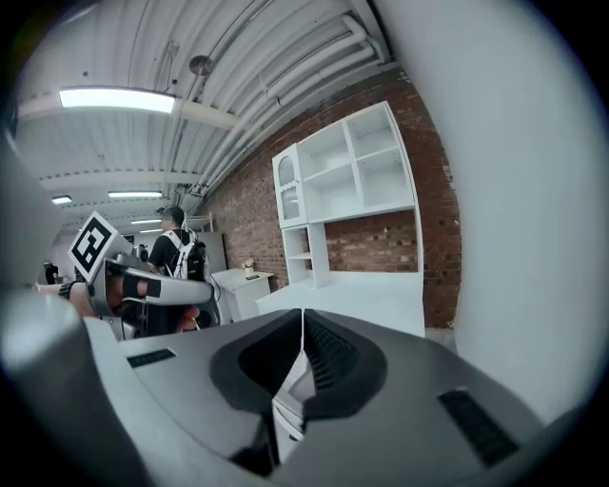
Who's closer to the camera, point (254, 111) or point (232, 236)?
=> point (254, 111)
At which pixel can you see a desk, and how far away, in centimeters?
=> (371, 290), 83.1 centimetres
